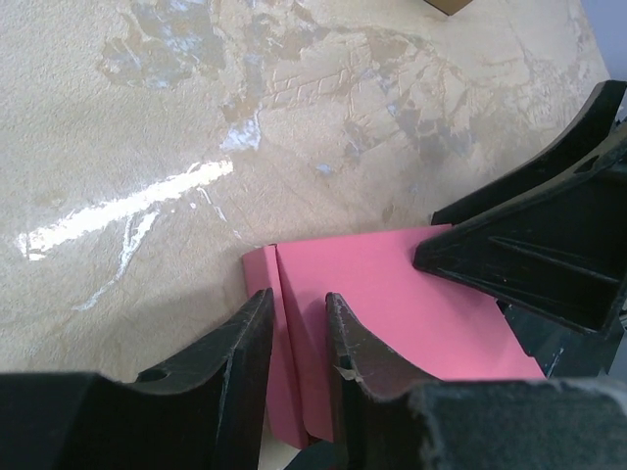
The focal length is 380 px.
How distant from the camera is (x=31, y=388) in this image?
3.3 cm

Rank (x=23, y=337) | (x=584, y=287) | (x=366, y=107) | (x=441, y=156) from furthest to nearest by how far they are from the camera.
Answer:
(x=441, y=156)
(x=366, y=107)
(x=584, y=287)
(x=23, y=337)

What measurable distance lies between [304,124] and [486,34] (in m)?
0.238

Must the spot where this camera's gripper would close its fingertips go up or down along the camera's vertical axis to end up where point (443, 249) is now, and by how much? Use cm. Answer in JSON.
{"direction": "up", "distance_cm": 1.9}

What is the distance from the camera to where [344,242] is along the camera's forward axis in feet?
0.569

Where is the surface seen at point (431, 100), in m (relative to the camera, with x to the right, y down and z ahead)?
(0.081, -0.100, 0.275)

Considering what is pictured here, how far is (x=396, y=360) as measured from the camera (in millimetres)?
83

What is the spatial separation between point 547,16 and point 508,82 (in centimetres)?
15.7

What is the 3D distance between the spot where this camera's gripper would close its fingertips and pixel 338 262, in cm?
2.8

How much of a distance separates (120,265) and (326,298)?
8.0 centimetres

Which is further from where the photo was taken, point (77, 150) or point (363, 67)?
point (363, 67)

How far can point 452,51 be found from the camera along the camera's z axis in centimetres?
30.2

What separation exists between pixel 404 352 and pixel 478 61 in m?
0.275

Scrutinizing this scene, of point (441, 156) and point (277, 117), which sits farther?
point (441, 156)

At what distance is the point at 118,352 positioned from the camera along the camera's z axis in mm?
140

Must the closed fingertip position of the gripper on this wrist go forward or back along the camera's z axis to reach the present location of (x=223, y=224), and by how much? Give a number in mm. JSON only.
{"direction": "forward", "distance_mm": 23}

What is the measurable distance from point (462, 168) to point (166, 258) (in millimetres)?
219

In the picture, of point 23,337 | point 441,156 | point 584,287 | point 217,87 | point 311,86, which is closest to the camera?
point 23,337

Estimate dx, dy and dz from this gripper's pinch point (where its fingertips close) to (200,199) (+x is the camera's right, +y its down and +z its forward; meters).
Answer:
(-0.044, -0.042, 0.020)

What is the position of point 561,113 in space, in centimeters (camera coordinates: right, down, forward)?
(25.7, -13.3, 40.1)

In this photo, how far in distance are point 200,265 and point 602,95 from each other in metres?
0.217

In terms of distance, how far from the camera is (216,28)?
0.187 m

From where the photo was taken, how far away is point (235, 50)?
0.626ft

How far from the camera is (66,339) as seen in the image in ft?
0.433

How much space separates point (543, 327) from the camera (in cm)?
29.5

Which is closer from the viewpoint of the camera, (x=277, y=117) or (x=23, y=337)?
(x=23, y=337)

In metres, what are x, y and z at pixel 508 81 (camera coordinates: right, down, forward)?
(0.173, -0.143, 0.346)
